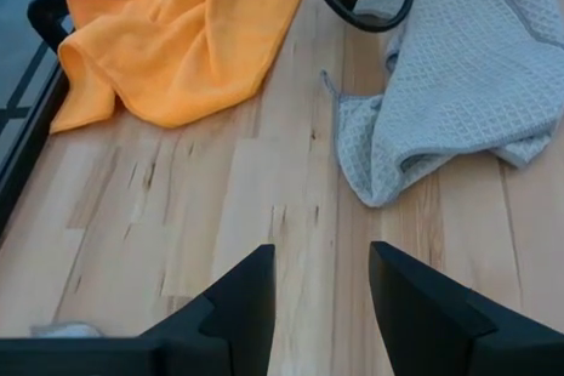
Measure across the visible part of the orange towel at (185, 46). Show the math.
Real size ≈ 25.3 cm
Edge pixels: (63, 69), (286, 29)
Size in pixels = √((286 - 63)² + (69 - 29)²) = 227 px
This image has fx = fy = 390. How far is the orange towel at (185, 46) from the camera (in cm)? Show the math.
Depth = focal length × real size / size in pixels = 390 × 25.3 / 227 = 43.5 cm
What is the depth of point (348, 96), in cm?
36.2
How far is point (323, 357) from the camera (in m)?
0.26
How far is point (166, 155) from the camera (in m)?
0.38
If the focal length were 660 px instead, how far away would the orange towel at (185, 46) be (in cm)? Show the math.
Depth = focal length × real size / size in pixels = 660 × 25.3 / 227 = 73.6 cm
